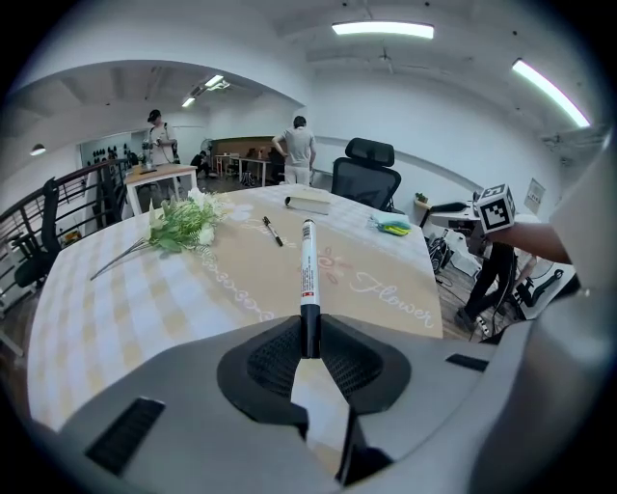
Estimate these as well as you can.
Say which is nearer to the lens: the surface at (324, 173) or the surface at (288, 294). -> The surface at (288, 294).
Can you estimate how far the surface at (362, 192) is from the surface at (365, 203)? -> ~8.7 centimetres.
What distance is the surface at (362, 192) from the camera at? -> ~106.8 centimetres.
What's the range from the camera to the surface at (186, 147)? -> ~360.2 centimetres.
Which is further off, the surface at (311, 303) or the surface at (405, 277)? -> The surface at (405, 277).
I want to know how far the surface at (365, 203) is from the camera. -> ~107.6 centimetres.
